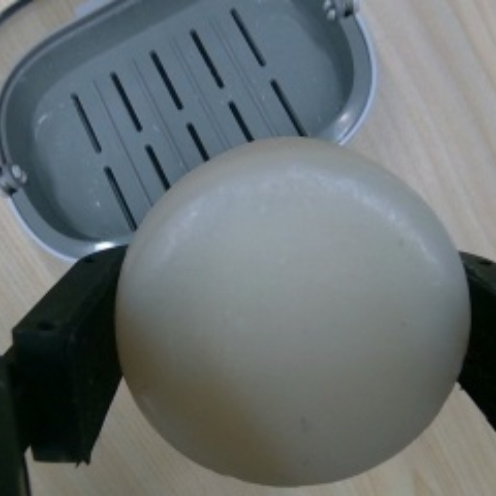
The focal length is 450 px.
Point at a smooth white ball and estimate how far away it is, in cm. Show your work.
Position in the image: (294, 302)
Opposite edges: (166, 439), (413, 192)
Span in pixels = sqrt((413 - 166)^2 + (439 - 192)^2) = 349 px
Physical span ≈ 6.3 cm
Distance = focal length * physical span / span in pixels = 450 * 6.3 / 349 = 8.1 cm
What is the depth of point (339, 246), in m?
0.07
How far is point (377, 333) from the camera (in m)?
0.08
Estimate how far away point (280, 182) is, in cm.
7.3
